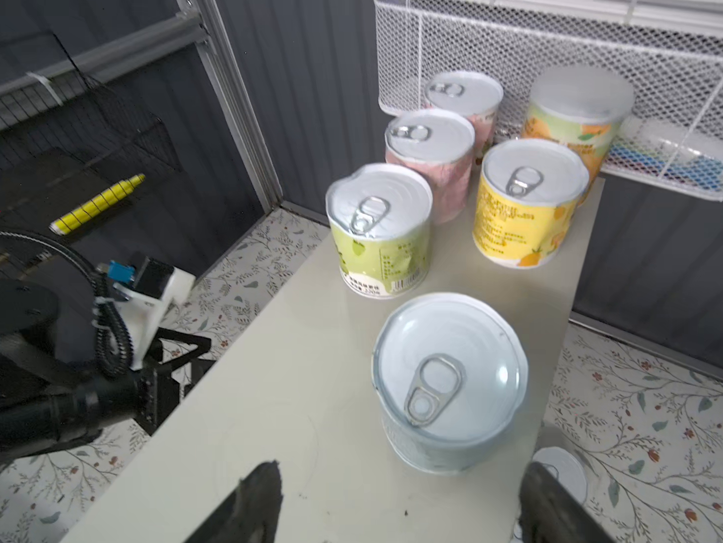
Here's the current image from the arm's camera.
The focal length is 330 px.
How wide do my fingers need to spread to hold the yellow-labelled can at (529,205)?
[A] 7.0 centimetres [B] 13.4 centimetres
A
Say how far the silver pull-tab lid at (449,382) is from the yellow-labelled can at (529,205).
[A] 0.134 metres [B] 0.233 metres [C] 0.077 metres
A
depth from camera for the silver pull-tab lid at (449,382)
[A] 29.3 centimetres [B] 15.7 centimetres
B
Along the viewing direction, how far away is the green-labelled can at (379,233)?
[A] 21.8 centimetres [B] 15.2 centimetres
A
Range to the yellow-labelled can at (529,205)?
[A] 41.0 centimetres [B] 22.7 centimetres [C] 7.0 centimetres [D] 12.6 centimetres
B
